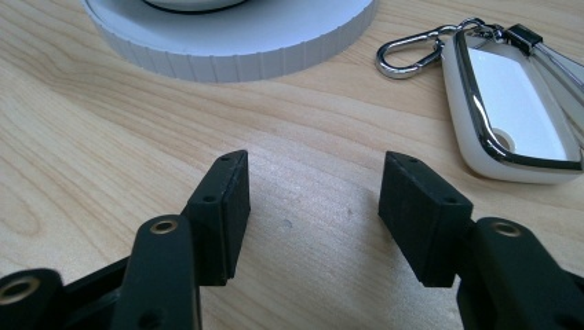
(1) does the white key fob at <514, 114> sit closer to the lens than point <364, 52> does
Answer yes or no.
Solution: Yes
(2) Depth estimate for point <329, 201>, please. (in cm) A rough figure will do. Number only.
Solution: 11
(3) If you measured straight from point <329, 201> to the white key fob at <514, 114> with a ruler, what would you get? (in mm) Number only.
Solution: 79
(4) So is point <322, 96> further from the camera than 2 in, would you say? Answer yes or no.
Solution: Yes
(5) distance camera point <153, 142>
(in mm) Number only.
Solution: 123
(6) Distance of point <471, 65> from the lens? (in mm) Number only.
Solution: 118
